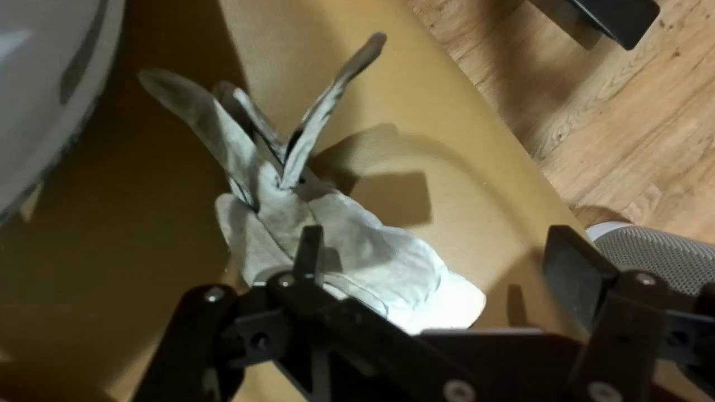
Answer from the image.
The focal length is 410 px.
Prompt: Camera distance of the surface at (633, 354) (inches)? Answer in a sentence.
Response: In camera coordinates, the surface at (633, 354) has a depth of 3.1 in.

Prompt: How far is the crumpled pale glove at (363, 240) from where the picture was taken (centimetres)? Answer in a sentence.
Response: In this image, the depth of the crumpled pale glove at (363, 240) is roughly 20.1 cm.

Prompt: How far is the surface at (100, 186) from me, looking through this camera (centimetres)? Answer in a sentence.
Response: Relative to the camera, the surface at (100, 186) sits at a depth of 21.7 cm.

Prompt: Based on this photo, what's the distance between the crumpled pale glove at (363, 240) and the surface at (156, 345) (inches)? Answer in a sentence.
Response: Measured in 3D, the distance from the crumpled pale glove at (363, 240) to the surface at (156, 345) is 5.3 in.

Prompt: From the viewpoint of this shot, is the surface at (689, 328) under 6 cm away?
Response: nope

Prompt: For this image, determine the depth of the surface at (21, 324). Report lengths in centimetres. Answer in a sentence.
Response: The surface at (21, 324) appears at a camera distance of 22.1 cm.

